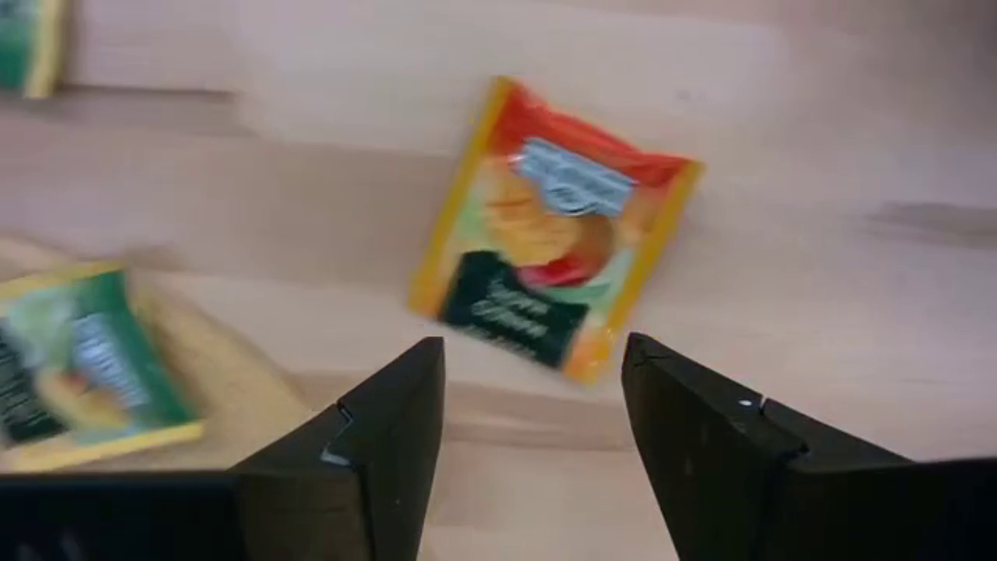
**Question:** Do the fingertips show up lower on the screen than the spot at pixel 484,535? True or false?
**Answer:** False.

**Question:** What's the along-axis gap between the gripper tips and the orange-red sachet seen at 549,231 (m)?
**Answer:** About 0.052 m.

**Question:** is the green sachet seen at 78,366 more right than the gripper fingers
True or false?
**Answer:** false

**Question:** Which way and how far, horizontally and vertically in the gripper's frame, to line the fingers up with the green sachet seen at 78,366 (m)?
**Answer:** Move the gripper 0.144 m to the left and 0.028 m down.

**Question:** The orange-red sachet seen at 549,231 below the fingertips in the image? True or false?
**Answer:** False.

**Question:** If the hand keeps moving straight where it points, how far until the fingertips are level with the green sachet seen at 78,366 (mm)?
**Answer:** Looks like 44 mm.

